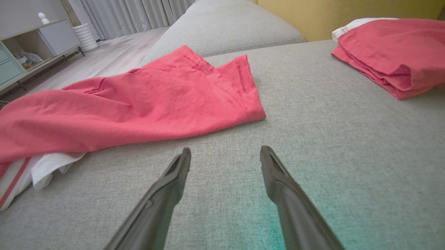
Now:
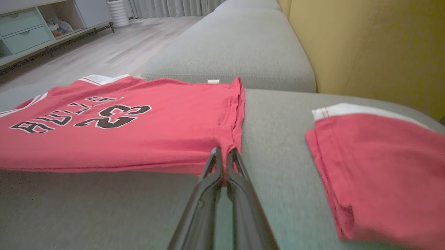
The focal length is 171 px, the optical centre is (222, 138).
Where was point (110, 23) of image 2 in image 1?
[79, 47]
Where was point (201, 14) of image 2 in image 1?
[168, 24]
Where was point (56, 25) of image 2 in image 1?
[24, 57]
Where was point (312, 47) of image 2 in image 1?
[293, 17]
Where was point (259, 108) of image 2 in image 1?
[279, 51]
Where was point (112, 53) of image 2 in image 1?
[89, 75]
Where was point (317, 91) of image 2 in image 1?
hidden
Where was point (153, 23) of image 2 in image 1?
[123, 40]
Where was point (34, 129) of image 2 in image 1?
hidden
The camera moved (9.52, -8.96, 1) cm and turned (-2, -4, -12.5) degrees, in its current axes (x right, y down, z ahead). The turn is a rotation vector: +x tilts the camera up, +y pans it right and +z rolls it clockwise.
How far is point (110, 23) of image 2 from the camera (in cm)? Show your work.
Match in image 1: (79, 47)
Lens distortion: too large to triangulate
Depth ~ 246.5 cm
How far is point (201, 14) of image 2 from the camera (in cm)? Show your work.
Match in image 1: (168, 24)
Lens distortion: small
Corrected for the turn = (168, 24) rotated by (2, 4, 12.5) degrees = (206, 9)
Disparity in x = 206 - 201 = 5 px, too small to triangulate
Depth ~ 306.5 cm
